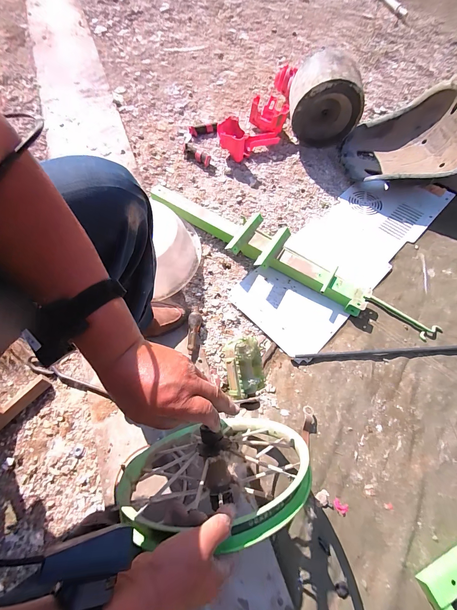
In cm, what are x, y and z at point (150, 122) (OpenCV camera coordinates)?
(-32.2, -75.9, 111.8)

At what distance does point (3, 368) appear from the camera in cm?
67.6

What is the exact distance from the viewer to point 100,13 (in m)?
1.47

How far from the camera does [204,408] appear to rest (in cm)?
28.6

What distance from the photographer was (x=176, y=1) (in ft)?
4.99

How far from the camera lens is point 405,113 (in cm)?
97.9

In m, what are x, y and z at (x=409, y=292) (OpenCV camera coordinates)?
(0.524, -0.036, 0.779)

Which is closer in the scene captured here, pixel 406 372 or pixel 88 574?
pixel 88 574

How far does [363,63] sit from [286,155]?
68.6 cm

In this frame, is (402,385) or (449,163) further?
(449,163)

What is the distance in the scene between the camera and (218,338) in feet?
2.40

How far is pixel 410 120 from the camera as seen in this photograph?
982 mm

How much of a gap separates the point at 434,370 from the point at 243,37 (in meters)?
1.71

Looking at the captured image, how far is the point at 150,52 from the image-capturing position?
1.34 meters

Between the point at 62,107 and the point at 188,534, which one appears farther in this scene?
the point at 62,107

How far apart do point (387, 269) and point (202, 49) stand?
4.614 feet

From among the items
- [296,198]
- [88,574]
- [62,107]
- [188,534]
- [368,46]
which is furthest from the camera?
[368,46]

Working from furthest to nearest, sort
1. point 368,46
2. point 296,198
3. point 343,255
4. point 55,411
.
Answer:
point 368,46 > point 296,198 > point 343,255 > point 55,411

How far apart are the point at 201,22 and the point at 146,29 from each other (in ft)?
0.96

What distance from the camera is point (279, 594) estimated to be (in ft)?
1.64

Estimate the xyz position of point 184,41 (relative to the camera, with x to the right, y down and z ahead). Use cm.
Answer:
(-22.7, -135.4, 138.3)

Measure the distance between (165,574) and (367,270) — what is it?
812 millimetres

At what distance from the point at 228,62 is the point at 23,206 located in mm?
1518
